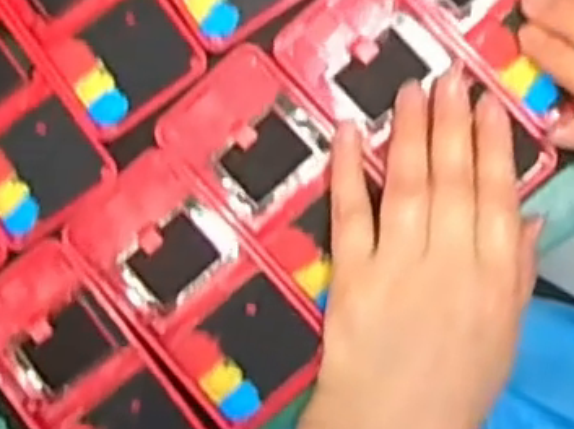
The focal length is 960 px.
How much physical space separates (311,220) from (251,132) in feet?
0.155

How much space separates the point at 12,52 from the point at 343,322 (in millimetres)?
198

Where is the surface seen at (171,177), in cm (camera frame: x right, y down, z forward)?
(-5.2, -1.6, 43.1)

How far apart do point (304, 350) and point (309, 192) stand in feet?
0.229

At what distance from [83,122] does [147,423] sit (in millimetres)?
139

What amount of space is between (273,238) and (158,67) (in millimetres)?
94

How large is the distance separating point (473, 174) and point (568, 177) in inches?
2.08

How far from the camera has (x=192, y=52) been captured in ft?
1.406

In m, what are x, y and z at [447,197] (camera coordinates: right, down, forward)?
(0.067, -0.007, 0.407)

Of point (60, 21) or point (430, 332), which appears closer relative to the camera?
point (430, 332)

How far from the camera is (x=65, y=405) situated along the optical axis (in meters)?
0.437

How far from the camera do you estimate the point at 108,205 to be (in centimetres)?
43.0

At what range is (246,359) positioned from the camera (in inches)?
17.02

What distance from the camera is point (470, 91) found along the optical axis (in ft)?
1.367

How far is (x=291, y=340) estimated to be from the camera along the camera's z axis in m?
0.429

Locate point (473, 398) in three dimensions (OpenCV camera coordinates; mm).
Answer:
(77, 76, 405)

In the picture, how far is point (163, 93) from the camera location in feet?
1.414

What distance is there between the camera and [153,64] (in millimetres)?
436

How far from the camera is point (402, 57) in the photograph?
0.435 metres
